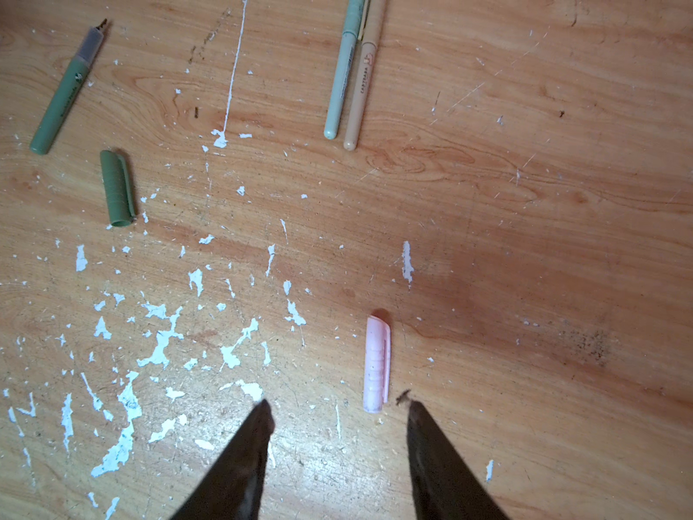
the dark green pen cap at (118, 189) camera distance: 22.0 centimetres
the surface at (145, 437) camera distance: 20.8 centimetres
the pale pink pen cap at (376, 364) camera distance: 20.0 centimetres
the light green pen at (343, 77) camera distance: 22.5 centimetres
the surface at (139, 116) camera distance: 23.6 centimetres
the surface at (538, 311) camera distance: 21.2 centimetres
